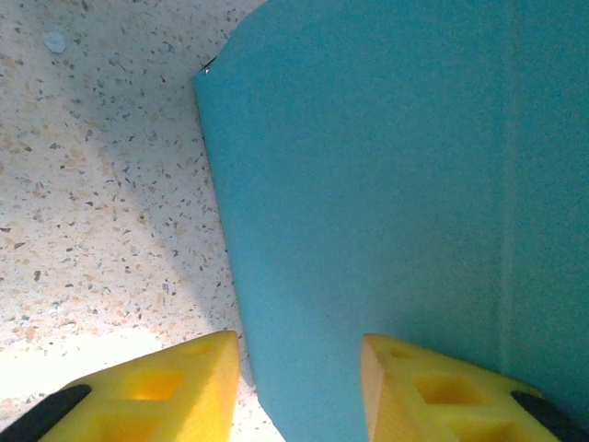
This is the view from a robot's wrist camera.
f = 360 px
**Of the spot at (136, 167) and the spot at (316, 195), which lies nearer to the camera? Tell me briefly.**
That's the spot at (316, 195).

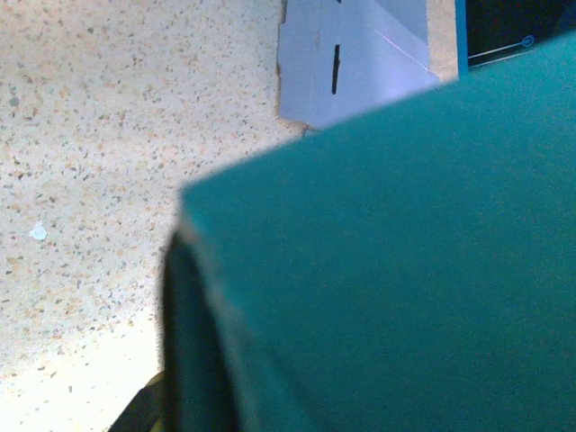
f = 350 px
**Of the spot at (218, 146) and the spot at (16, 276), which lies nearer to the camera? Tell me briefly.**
That's the spot at (16, 276).

